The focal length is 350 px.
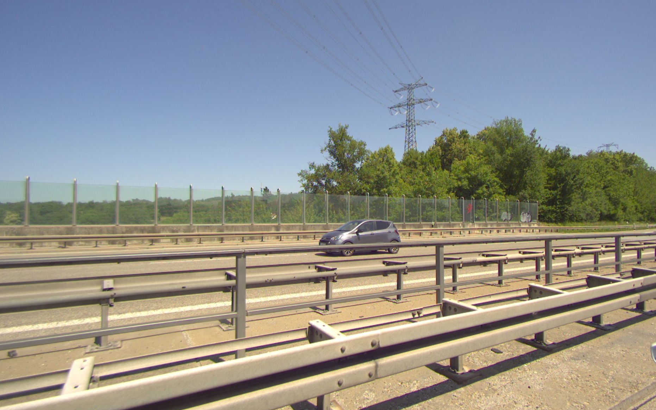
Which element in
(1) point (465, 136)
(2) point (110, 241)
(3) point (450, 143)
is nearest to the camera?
(2) point (110, 241)

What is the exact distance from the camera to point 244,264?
429 inches

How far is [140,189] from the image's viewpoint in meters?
20.9

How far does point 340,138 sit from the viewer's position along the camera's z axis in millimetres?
54010

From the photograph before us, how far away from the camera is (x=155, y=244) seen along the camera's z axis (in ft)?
64.0

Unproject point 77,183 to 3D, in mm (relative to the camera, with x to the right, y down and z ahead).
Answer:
(-13810, -1147, 19265)

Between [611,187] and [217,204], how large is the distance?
7416cm

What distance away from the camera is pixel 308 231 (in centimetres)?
2493

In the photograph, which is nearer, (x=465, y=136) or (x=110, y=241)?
(x=110, y=241)

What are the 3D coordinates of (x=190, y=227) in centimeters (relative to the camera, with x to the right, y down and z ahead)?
(-874, 137, 2206)

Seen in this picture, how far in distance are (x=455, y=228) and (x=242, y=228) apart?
853 inches

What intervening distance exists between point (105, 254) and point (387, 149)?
5157cm

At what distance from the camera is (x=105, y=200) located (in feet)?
65.5

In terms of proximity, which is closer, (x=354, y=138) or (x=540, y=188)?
(x=540, y=188)

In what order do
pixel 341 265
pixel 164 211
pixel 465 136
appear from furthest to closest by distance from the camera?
pixel 465 136, pixel 164 211, pixel 341 265

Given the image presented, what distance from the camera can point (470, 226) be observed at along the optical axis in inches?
1332

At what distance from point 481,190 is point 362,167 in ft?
54.5

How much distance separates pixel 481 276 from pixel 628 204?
8917cm

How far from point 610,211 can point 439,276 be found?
251 ft

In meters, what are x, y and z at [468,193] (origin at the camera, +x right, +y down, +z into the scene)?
(16.77, -1.32, 40.99)

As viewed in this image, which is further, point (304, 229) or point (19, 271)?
point (304, 229)

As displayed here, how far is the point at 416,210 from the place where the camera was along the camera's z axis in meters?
37.4

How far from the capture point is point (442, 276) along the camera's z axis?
8403mm
